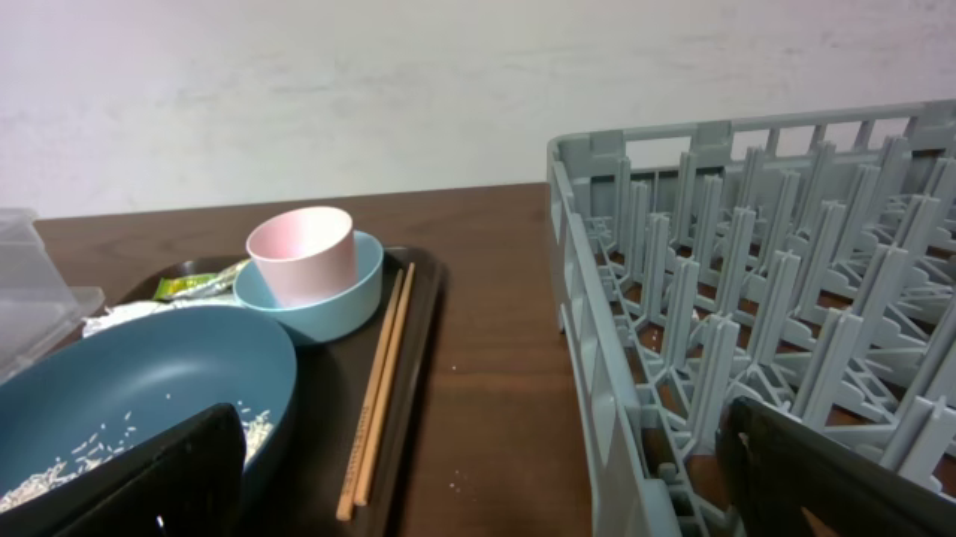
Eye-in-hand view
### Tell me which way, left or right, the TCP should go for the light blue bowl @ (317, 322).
Left

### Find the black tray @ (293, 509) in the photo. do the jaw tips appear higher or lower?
Higher

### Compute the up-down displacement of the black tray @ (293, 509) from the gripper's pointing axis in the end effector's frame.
6.3 inches down

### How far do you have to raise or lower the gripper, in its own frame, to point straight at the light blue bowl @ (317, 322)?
4.6 inches down

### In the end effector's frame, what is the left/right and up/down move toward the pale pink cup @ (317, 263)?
4.3 inches left / 2.6 inches down

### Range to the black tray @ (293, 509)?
10.4 inches

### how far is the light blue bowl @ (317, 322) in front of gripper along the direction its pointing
9.4 inches

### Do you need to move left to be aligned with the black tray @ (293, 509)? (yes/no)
Yes

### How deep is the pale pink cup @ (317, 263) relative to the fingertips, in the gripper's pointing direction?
9.2 inches

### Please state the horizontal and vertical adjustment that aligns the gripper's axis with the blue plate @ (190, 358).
8.2 inches left / 5.3 inches down

